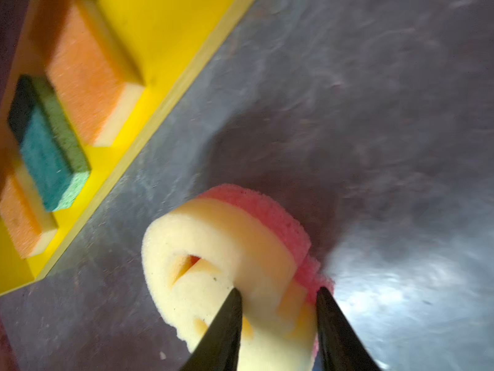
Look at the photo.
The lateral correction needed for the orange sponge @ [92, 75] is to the left.
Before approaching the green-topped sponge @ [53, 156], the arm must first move eight inches left and one inch up.
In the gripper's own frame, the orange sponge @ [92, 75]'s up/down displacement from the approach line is three inches up.
